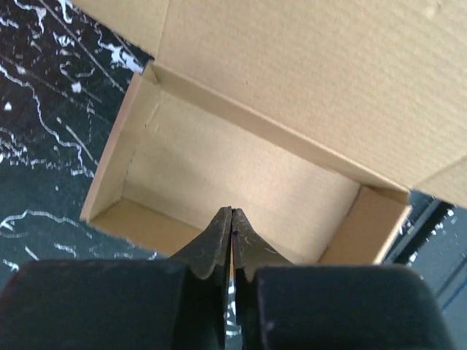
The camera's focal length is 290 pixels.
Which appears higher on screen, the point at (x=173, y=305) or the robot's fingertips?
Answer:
the robot's fingertips
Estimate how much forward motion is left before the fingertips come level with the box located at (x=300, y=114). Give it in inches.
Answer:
1.7
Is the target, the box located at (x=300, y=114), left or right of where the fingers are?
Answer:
right
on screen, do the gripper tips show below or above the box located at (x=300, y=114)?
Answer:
below
